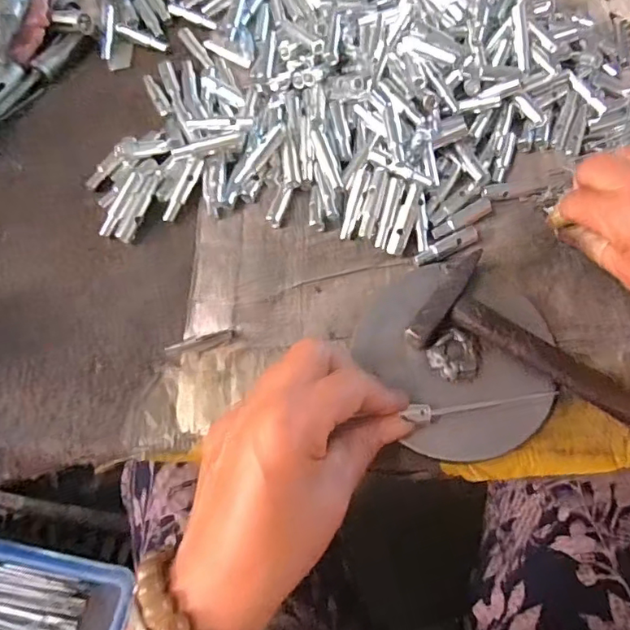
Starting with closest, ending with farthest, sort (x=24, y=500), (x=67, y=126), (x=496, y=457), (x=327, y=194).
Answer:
(x=496, y=457) < (x=327, y=194) < (x=67, y=126) < (x=24, y=500)

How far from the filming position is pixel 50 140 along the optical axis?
44.5 cm

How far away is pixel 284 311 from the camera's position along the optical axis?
1.206 feet

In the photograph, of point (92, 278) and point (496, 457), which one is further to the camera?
point (92, 278)

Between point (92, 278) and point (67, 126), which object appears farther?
point (67, 126)

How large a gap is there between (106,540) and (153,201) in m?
0.401

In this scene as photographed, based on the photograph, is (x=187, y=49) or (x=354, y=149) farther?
(x=187, y=49)

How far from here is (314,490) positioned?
266mm

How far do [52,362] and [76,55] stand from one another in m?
0.279

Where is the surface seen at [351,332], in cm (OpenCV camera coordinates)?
(2.6, 1.1, 35.4)

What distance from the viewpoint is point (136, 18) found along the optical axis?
19.22 inches

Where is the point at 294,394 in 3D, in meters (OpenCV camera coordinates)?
(-0.008, 0.038, 0.274)

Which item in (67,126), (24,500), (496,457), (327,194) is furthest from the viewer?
(24,500)

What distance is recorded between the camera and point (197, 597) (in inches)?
9.90

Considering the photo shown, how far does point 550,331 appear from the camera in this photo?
34.4 centimetres

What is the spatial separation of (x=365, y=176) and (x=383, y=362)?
5.27 inches

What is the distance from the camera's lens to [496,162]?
39.7 centimetres

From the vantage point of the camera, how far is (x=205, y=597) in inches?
9.83

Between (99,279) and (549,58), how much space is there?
383mm

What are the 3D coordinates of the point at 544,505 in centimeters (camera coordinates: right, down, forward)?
(19.5, 16.0, 45.1)

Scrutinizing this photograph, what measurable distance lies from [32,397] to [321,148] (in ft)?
0.803

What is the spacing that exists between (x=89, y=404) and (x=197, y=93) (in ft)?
0.839

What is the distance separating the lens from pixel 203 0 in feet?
1.606
